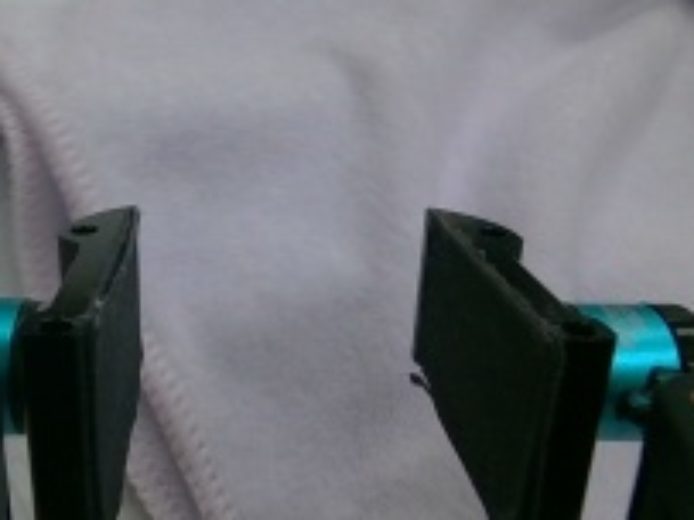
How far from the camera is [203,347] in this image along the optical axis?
0.402 feet

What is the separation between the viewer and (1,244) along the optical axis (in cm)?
14.8

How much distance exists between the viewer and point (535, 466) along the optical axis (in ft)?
0.257

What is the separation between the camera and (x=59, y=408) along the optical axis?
0.069 m

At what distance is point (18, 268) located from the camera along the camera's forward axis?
14.6 centimetres

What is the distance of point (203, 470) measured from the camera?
0.339 ft

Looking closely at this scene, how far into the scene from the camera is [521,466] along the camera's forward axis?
0.079 metres

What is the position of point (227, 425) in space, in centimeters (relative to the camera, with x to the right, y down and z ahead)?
(-1.8, 2.5, 11.2)

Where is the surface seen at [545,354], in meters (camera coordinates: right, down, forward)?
(0.018, 0.009, 0.076)

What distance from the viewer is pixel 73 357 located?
2.68 inches

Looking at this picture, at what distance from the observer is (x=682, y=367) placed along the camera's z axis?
8.3 cm

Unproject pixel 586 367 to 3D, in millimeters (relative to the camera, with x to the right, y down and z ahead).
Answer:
(22, 10, 76)
